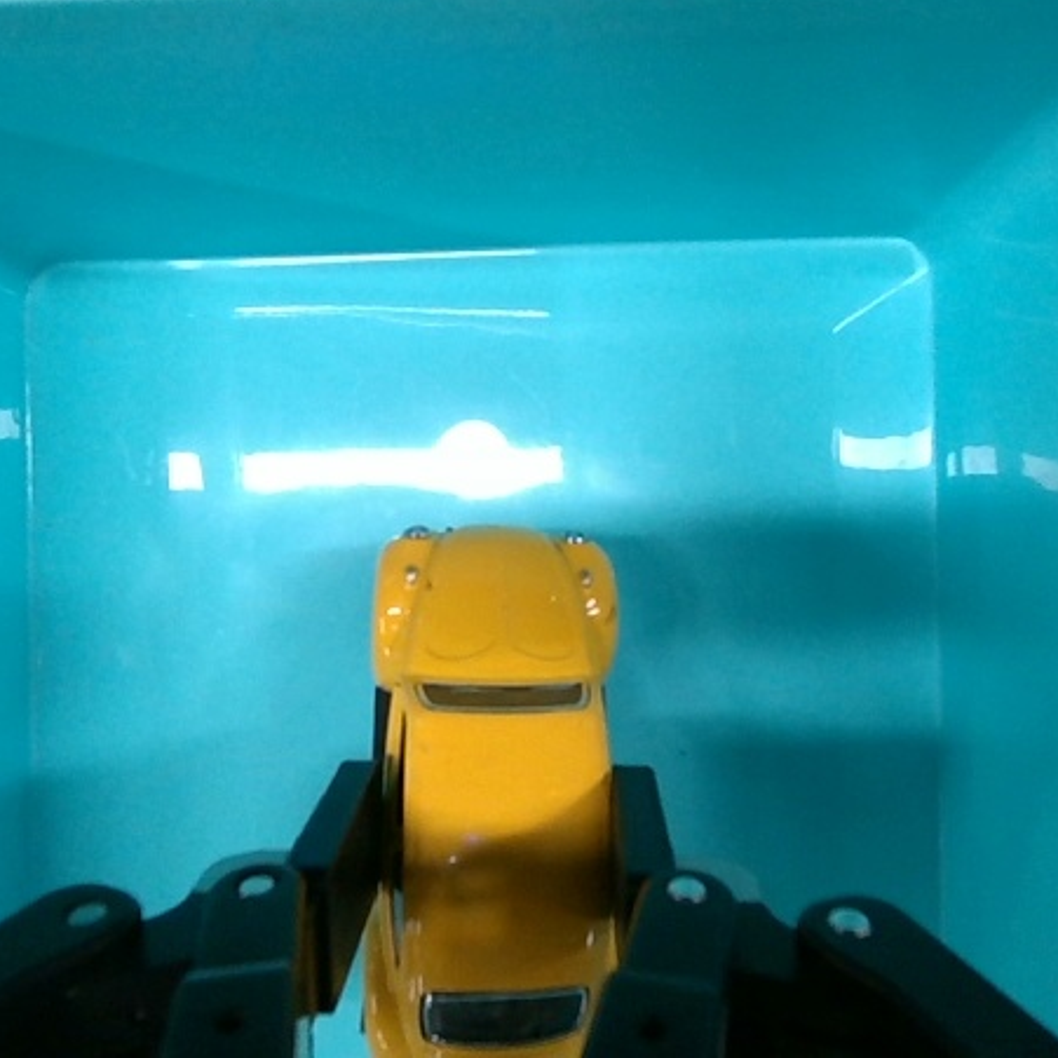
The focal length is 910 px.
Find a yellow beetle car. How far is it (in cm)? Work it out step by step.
Position in the image: (493, 625)
Opposite edges: (385, 792), (608, 792)
Size in the image = 608 - 385 = 223 px
True size: about 3.5 cm
Distance from the camera = focal length * true size / size in the image = 910 * 3.5 / 223 = 14.3 cm
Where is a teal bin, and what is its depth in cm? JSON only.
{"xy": [838, 277], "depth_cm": 21.7}
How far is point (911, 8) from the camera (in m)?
0.13
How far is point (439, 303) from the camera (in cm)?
22.1
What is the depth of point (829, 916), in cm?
11.1
